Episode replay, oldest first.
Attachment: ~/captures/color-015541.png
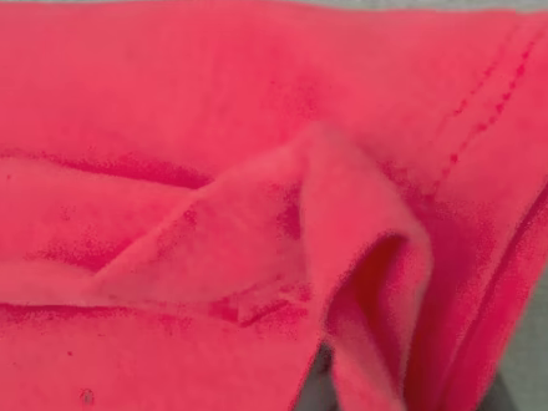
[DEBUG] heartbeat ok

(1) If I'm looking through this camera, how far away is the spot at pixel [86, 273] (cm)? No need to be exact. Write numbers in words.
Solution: Eighteen centimetres.
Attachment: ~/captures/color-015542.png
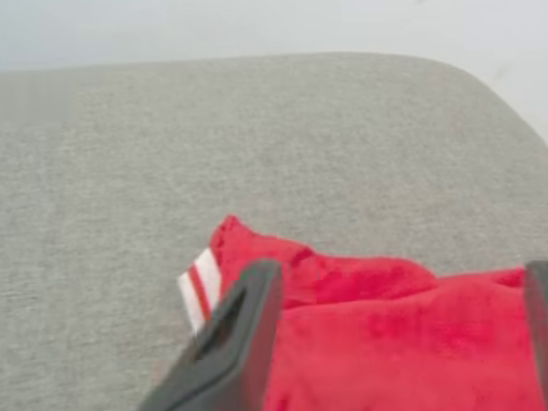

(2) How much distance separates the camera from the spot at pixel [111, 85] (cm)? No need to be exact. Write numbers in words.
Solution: Thirty-eight centimetres.
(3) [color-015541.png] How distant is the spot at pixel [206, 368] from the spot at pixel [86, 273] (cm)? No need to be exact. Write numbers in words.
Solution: Four centimetres.
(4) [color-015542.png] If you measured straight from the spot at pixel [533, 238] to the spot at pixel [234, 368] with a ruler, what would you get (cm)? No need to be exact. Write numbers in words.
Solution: Twenty-three centimetres.
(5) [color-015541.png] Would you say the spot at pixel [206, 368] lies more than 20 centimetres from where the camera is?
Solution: No.
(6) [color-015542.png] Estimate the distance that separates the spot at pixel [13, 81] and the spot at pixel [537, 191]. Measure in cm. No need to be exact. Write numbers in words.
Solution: Thirty centimetres.
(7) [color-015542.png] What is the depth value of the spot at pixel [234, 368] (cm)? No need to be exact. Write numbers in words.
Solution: Eight centimetres.
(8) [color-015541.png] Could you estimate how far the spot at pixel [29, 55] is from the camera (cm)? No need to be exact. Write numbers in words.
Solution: Nineteen centimetres.
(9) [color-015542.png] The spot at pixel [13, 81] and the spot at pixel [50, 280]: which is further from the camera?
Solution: The spot at pixel [13, 81].
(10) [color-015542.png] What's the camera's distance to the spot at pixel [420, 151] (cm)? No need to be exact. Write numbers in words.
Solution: Thirty-three centimetres.
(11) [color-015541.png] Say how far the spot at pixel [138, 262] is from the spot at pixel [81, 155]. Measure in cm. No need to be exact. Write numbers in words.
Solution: Four centimetres.
